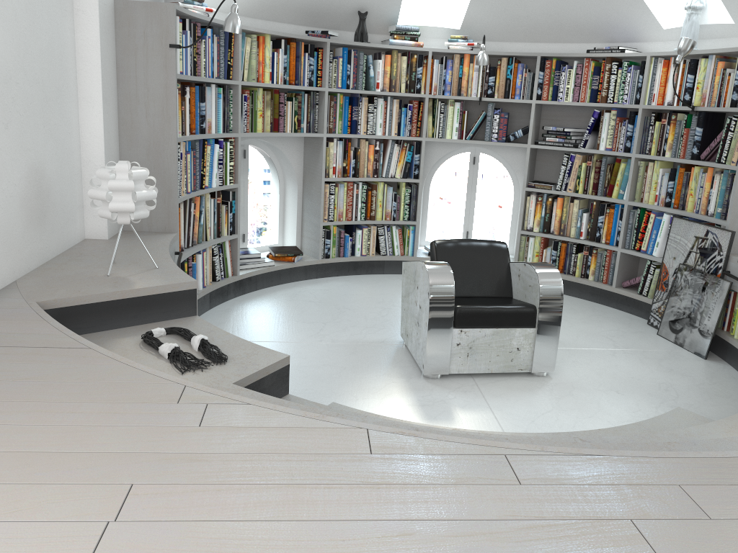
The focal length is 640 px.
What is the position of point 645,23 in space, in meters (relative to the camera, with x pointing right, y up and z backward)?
(2.18, 1.85, -5.05)

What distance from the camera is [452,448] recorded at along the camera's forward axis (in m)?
1.65

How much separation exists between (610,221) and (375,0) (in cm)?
270

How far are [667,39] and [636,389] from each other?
296cm

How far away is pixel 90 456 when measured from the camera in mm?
1524

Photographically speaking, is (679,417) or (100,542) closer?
(100,542)

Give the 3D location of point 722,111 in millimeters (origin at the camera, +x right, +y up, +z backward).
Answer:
(2530, 1041, -4572)

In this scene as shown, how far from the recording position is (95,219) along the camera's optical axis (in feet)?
12.1

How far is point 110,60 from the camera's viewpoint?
3.67 meters

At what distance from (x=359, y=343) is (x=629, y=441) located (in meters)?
2.08

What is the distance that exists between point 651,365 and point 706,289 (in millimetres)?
719

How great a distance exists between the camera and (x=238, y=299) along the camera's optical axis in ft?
16.4

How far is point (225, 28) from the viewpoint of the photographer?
12.4 ft

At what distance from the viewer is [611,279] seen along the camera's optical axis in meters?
5.38

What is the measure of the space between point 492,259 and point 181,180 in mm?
2075

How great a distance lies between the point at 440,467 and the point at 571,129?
178 inches

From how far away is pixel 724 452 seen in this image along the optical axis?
1709 mm

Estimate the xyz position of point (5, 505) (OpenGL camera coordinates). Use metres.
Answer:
(-0.76, -0.52, -1.33)

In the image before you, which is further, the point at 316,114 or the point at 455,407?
the point at 316,114

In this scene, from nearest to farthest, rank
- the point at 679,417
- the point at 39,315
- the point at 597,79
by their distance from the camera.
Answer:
1. the point at 39,315
2. the point at 679,417
3. the point at 597,79

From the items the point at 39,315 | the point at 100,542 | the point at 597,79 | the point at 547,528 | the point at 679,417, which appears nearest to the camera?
the point at 100,542

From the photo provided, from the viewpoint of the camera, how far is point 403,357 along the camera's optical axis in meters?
4.05

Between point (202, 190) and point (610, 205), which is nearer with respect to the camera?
point (202, 190)
